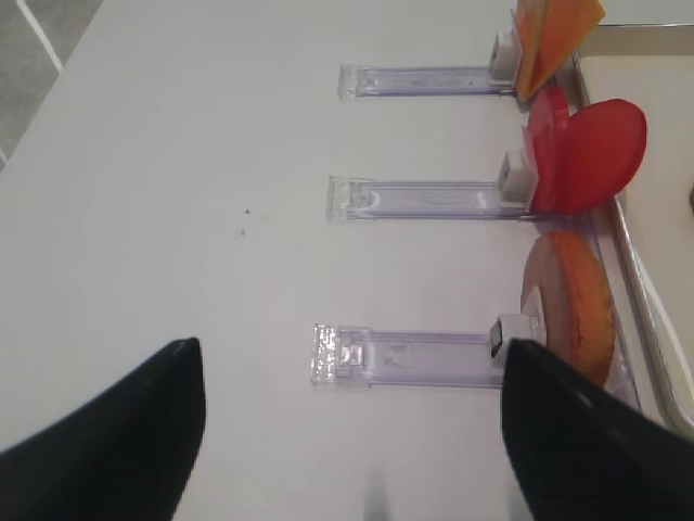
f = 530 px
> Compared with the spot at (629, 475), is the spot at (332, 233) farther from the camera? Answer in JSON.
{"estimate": true}
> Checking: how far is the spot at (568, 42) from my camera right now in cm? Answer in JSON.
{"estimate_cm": 40.3}
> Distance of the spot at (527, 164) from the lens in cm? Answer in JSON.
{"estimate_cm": 36.5}
